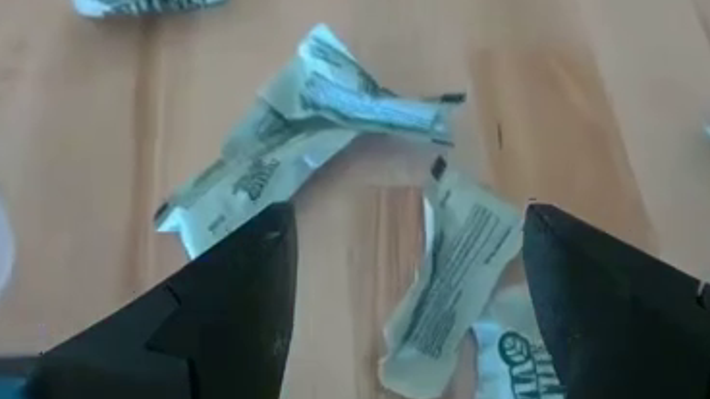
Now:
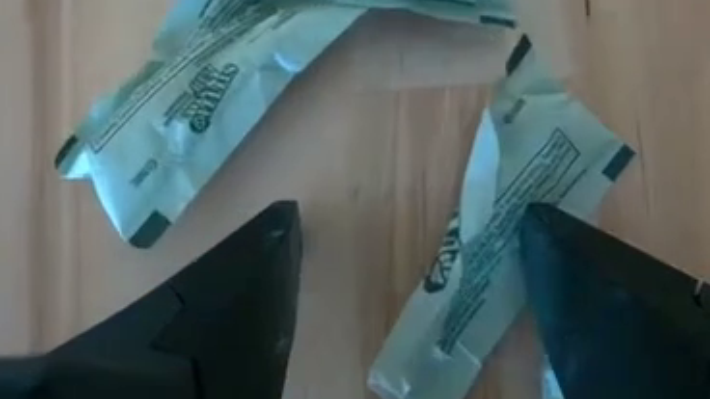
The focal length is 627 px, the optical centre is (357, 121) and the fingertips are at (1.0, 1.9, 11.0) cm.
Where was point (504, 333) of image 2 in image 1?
[457, 344]
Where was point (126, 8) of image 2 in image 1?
[201, 128]
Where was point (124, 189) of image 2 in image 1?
[202, 234]
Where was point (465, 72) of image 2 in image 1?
[423, 176]
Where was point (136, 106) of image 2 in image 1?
[212, 183]
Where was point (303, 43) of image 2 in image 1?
[321, 149]
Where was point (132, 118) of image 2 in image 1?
[210, 189]
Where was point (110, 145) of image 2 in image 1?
[196, 204]
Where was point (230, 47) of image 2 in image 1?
[274, 150]
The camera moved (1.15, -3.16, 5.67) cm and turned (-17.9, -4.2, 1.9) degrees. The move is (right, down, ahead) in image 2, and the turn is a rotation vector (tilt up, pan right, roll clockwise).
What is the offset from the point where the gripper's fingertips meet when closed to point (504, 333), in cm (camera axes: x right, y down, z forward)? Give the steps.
In image 1: (457, 344)
Lens distortion: small
Without the rotation = (457, 344) rotated by (17.9, 4.2, -1.9) degrees = (502, 137)
Shift in y = 137 - 333 = -196 px
Pixels from centre = 137 - 121 = 16 px
Depth = (focal length * move down - pixels from centre * move ahead) / shift = (627 * (-3.16) - 16 * 5.67) / (-196) = (-1981.32 - 90.72) / (-196) = -2072.04 / (-196) = 10.6 cm
Right of the camera = (x - centre x) * depth / focal length = (504 - 357) * 10.6 / 627 = 2.5 cm
Down from the camera = (y - centre y) * depth / focal length = (333 - 121) * 10.6 / 627 = 3.6 cm
From the fingertips = (right, down, depth) - fingertips = (2.5, 3.6, 10.6) - (1.0, 1.9, 11.0) = (1.5, 1.7, -0.4) cm
Is that point where the fingertips would close? maybe
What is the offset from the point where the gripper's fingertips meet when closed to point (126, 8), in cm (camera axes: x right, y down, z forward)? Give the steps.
In image 1: (201, 128)
Lens distortion: small
Without the rotation = (201, 128) rotated by (17.9, 4.2, -1.9) degrees = (240, -68)
Shift in x = 240 - 126 = 114 px
Pixels from centre = 240 - 357 = -117 px
Depth = (focal length * move right - pixels from centre * move ahead) / shift = (627 * 1.15 - (-117) * 5.67) / 114 = (721.05 - (-663.39)) / 114 = 1384.44 / 114 = 12.1 cm
Right of the camera = (x - centre x) * depth / focal length = (126 - 357) * 12.1 / 627 = -4.5 cm
Down from the camera = (y - centre y) * depth / focal length = (8 - 121) * 12.1 / 627 = -2.2 cm
From the fingertips = (right, down, depth) - fingertips = (-4.5, -2.2, 12.1) - (1.0, 1.9, 11.0) = (-5.5, -4.1, 1.1) cm
Is that point where the fingertips would close? no
